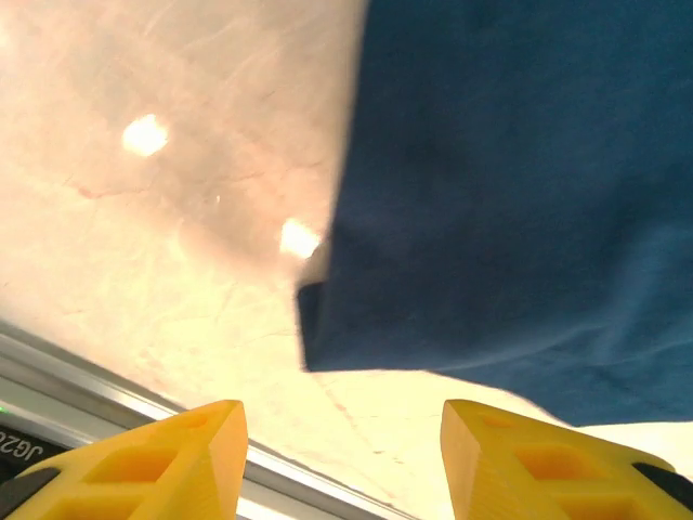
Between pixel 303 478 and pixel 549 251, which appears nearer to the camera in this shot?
pixel 549 251

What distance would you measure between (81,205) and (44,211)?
0.034 feet

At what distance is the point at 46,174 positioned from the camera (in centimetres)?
10.7

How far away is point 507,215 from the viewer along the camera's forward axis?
0.115m

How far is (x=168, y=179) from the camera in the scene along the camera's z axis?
0.109m

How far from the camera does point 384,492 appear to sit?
17.9cm

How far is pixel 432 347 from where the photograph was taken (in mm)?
133

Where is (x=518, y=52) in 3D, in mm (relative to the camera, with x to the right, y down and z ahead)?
(40, -47, 96)

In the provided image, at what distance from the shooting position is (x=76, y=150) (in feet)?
0.340

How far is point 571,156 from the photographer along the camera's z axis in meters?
0.107

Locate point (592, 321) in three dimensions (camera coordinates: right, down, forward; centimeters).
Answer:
(7.7, 1.8, 12.9)

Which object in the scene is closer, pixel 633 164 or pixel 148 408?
pixel 633 164

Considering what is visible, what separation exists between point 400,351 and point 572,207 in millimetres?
65

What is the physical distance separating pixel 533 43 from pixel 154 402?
6.15 inches

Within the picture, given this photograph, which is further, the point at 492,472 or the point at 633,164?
the point at 633,164

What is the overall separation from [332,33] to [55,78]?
0.064 metres

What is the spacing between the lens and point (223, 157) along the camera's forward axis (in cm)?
10.7

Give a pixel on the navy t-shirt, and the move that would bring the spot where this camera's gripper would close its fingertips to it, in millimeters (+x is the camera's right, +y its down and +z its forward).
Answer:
[520, 195], offset (47, -53, 19)
